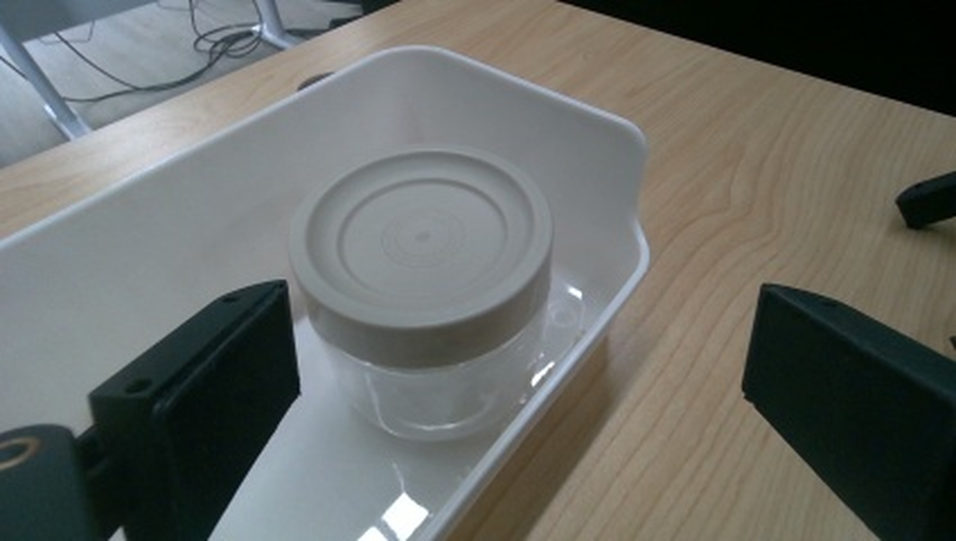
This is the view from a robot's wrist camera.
- Quick check: width of the pale round lid?
- 7.3 cm
- Work out how far the white tray at [113, 269] is from the pale round lid at [420, 246].
- 10.9 cm
